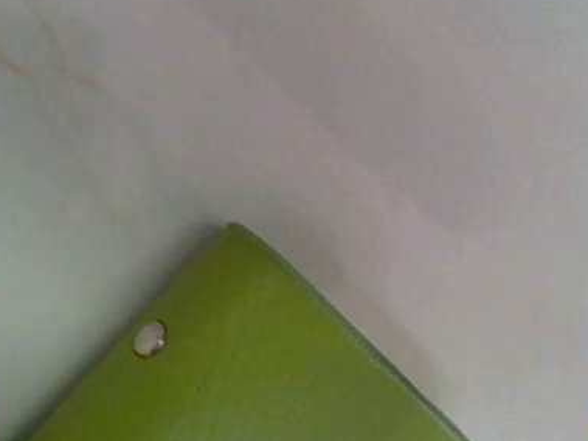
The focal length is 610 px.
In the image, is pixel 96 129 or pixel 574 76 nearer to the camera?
pixel 96 129

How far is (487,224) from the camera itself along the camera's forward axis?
0.134 m

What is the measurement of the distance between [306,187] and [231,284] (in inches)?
1.01

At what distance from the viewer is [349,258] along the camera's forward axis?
0.120 meters

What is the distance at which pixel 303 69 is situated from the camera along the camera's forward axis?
10.8 cm

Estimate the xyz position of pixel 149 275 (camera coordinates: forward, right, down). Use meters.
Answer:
(0.104, -0.024, 0.009)

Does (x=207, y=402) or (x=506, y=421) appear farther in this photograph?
(x=506, y=421)

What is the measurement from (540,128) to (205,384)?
91 mm

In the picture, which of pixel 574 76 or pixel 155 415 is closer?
pixel 155 415

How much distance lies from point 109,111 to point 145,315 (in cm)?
3.4

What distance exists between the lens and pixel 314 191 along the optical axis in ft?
0.374

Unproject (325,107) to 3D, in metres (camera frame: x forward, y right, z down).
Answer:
(0.111, 0.006, -0.021)

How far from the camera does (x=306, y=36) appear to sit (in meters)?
0.107

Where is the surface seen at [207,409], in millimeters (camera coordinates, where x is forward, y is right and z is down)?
(96, -13, 29)

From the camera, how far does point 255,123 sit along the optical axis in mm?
106

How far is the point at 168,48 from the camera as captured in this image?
0.097m

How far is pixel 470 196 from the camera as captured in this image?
0.130m

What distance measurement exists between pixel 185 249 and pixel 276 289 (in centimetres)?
1.9

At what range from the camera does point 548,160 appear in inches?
5.43

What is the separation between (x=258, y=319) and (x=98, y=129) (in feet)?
0.128
